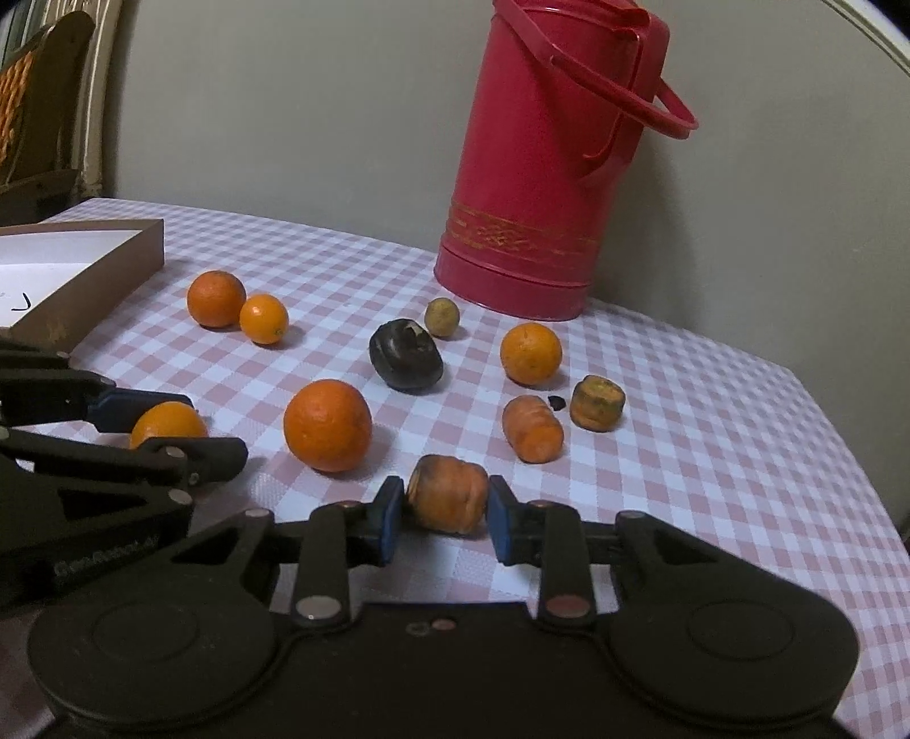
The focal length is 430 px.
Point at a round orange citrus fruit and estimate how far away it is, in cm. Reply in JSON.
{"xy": [327, 419], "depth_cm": 15.9}
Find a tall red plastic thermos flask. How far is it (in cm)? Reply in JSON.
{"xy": [583, 67], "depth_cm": 20.2}
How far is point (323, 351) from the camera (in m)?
0.26
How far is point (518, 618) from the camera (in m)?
0.06
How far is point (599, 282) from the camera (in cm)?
47.3
